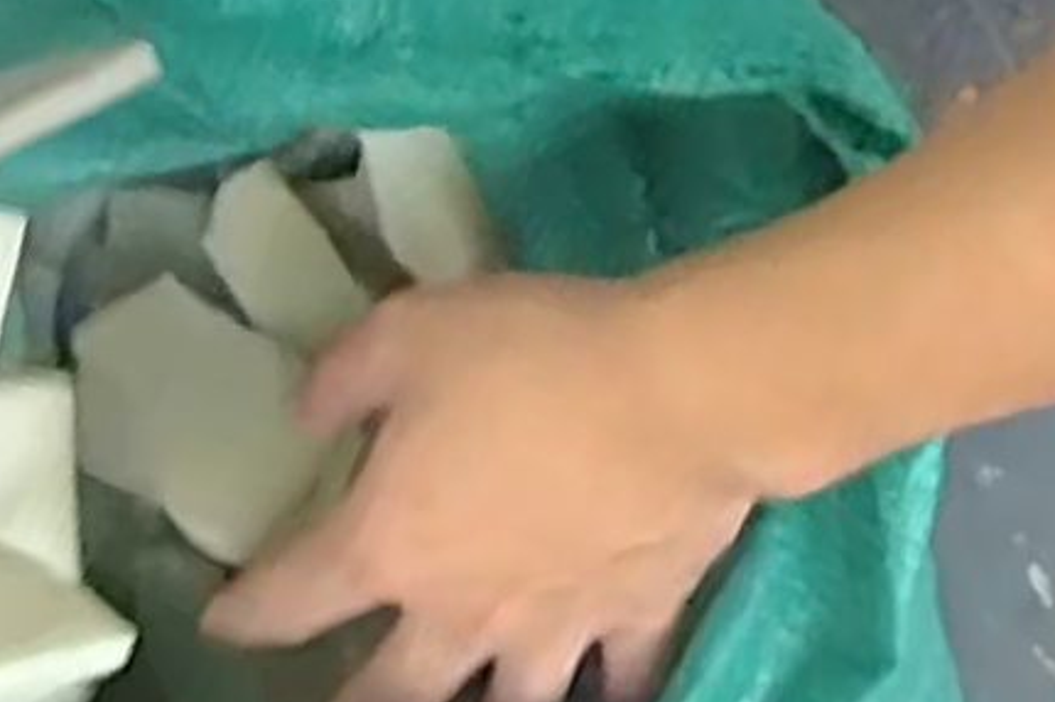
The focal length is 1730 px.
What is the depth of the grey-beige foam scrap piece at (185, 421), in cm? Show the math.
Endpoints: (75, 329), (309, 489)
True size ≈ 8.2 cm
Apparent size = √((309 - 75)² + (489 - 329)²) = 283 px
Depth = focal length × true size / apparent size = 1730 × 8.2 / 283 = 50.1 cm
